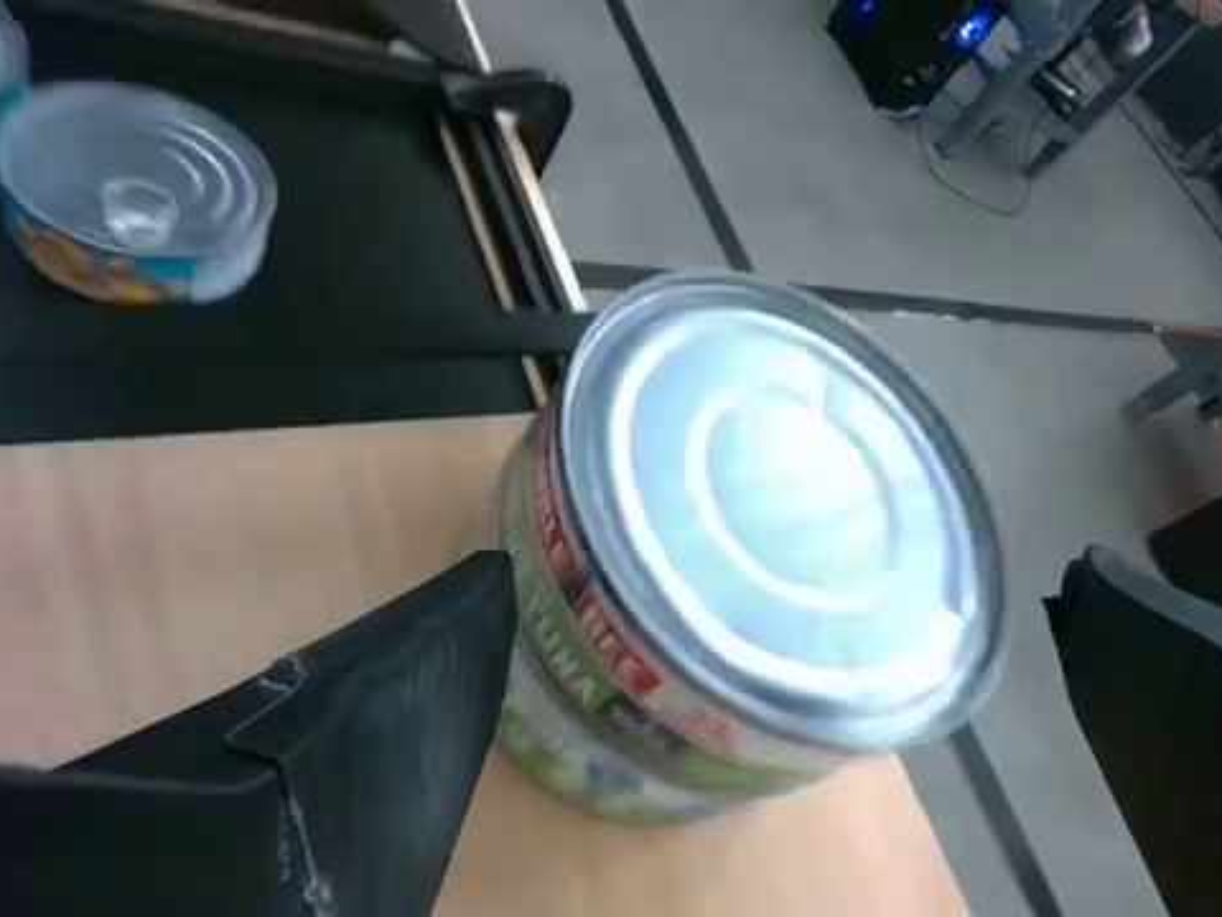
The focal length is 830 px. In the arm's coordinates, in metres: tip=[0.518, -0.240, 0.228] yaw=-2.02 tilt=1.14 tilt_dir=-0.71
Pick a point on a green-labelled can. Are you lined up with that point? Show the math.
Green-labelled can: pixel (765, 546)
Where the gripper would land, going straight down: (771, 617)
Offset right in the picture: about -0.001 m
Offset up in the picture: about 0.011 m
Picture right, in the arm's axes = (cos(yaw), sin(yaw)) = (cos(-2.02), sin(-2.02)) = (-0.434, -0.901)
Picture up, in the arm's axes = (-sin(yaw), cos(yaw)) = (0.901, -0.434)
Move = offset right * picture right + offset up * picture up = -0.001 * (-0.434, -0.901) + 0.011 * (0.901, -0.434) = (0.010, -0.004) m
Goal = tip + move = (0.518, -0.240) + (0.010, -0.004) = (0.528, -0.244) m
Distance to move = sqrt(0.010^2 + (-0.004)^2) = 0.011 m
Lined up (within 0.02 m)? 0.011 < 0.02, so yes
